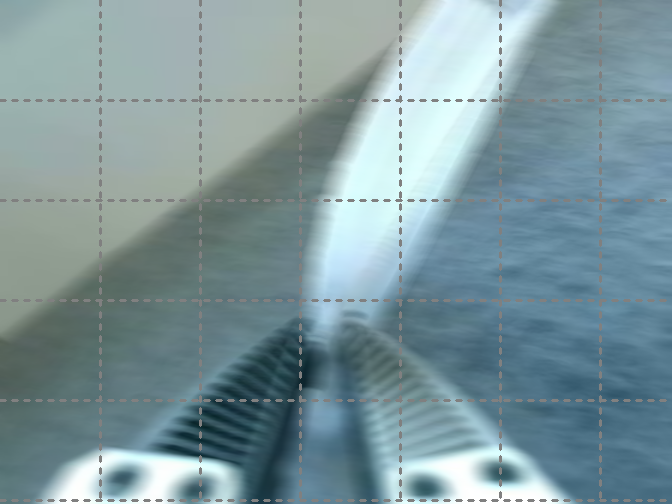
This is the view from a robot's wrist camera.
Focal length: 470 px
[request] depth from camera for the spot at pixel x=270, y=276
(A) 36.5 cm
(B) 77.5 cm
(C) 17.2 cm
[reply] (A)
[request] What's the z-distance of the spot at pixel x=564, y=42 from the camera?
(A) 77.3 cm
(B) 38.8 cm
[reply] (B)
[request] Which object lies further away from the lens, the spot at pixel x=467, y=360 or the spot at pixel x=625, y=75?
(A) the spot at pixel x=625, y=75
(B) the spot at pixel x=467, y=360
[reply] (A)
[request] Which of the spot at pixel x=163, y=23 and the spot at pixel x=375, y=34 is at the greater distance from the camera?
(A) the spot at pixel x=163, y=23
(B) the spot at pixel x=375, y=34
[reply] (B)
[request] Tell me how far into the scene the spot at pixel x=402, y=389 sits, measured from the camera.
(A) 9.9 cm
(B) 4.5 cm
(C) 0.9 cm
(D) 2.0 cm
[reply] (A)
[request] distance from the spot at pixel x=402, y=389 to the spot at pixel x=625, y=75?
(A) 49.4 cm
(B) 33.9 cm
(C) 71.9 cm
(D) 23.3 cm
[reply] (B)
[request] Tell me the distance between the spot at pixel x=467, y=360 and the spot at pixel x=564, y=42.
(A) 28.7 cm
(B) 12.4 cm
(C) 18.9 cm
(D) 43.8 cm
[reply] (A)
